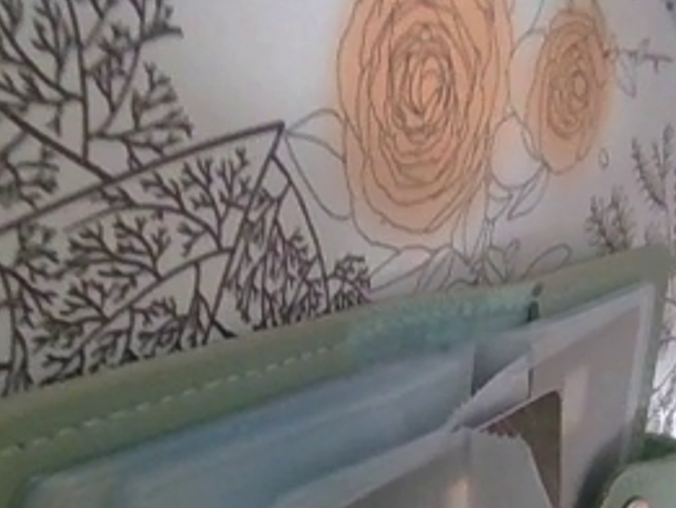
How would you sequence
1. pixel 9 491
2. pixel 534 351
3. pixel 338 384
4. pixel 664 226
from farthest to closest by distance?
pixel 664 226, pixel 534 351, pixel 338 384, pixel 9 491

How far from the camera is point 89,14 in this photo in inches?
3.49

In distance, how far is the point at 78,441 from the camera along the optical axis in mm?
91

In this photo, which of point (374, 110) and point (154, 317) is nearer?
point (154, 317)

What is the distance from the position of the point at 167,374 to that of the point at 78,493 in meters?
0.015

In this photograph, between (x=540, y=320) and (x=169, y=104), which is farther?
(x=540, y=320)

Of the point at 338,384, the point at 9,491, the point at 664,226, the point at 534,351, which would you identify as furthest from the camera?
the point at 664,226

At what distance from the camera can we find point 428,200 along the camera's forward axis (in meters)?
0.136

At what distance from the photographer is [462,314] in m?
0.138

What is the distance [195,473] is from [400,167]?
51 mm

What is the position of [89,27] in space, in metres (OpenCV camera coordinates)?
(-0.021, -0.019, 0.089)

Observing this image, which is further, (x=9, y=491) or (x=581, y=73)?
(x=581, y=73)

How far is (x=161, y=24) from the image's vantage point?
9.5 cm

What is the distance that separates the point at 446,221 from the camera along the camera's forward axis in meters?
0.141

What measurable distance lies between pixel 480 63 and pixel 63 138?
70 mm

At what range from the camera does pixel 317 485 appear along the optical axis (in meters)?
0.107

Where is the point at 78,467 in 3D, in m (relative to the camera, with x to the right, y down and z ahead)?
(-0.023, 0.019, 0.090)

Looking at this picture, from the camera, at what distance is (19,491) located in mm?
87

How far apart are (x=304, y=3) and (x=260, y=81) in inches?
0.42

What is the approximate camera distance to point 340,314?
12.1 centimetres

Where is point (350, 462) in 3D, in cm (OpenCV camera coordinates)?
(0.2, 2.3, 11.3)

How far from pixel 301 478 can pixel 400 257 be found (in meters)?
0.037
